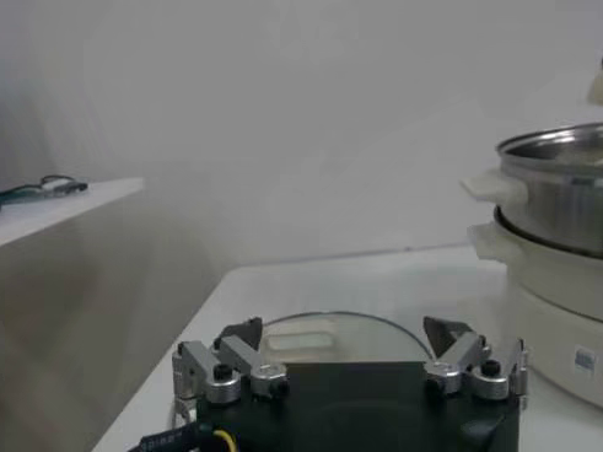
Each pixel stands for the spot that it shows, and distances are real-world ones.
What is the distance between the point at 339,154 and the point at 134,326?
568 mm

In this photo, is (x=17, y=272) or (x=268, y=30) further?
(x=17, y=272)

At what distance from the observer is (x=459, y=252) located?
709mm

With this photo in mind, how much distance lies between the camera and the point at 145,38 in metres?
0.707

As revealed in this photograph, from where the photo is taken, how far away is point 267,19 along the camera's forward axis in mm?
671

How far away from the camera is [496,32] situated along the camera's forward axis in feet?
2.063

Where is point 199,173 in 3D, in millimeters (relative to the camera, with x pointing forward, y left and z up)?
(764, 189, 97)

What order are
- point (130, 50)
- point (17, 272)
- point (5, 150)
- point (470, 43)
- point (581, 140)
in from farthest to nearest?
point (17, 272) → point (5, 150) → point (130, 50) → point (470, 43) → point (581, 140)

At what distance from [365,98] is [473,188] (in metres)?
0.370

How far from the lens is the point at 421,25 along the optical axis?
642 millimetres

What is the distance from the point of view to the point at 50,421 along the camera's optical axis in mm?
989

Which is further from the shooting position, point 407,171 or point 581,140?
point 407,171

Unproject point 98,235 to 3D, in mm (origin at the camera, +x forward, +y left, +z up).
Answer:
(827, 405, -19)

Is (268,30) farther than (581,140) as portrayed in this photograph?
Yes

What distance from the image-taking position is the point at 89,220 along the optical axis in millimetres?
820

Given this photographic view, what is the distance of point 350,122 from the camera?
0.701 meters

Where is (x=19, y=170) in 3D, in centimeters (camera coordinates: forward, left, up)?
(80.9, 54.8, 10.8)

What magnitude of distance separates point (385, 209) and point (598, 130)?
354mm

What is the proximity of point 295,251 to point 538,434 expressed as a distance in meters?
0.523

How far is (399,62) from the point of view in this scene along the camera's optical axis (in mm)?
663

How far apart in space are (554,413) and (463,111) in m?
0.491

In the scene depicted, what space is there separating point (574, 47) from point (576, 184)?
47.4 centimetres

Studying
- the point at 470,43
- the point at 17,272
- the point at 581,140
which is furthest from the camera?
the point at 17,272
